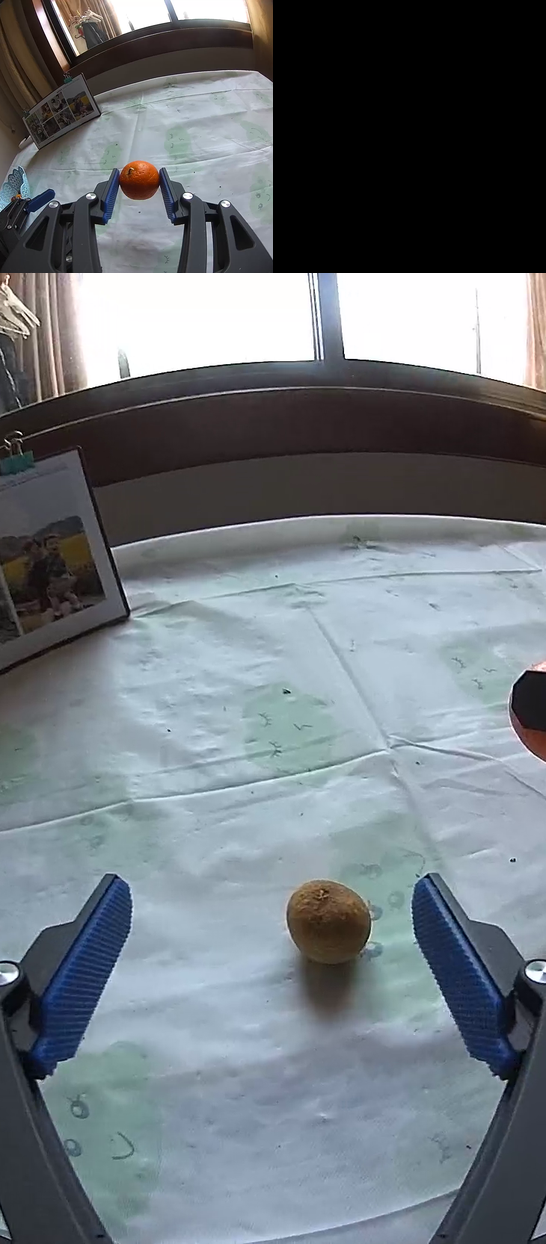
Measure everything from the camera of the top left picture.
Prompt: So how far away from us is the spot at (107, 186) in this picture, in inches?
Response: 3.6 in.

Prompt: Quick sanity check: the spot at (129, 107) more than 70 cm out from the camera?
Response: No.

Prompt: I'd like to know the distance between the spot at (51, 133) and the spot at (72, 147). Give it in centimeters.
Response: 14.6 cm.

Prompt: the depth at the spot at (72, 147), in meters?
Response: 0.308 m.

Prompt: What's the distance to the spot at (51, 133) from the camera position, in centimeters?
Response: 37.5 cm.

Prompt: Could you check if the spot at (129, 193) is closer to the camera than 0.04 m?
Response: No.

